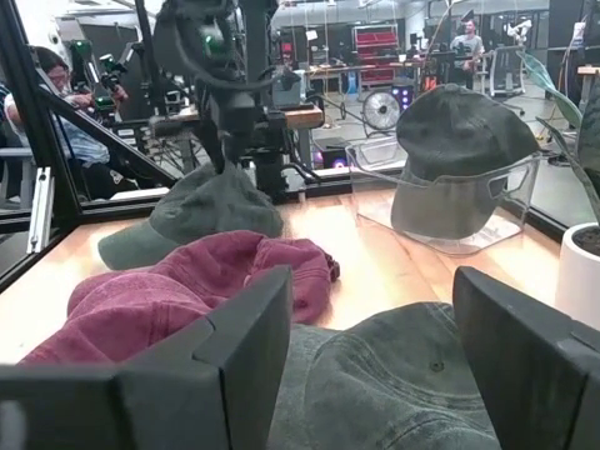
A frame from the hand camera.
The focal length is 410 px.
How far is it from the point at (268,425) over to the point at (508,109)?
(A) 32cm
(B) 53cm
B
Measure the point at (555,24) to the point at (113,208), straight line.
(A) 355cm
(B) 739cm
A
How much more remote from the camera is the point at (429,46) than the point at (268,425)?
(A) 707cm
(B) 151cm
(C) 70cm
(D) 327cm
D
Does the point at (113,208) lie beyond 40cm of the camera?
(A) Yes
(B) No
A
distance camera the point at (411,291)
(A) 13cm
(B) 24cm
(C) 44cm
C
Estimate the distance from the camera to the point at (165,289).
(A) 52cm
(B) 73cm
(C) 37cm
C
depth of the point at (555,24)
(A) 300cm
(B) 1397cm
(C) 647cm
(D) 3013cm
A
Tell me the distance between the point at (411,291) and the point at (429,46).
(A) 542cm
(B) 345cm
B
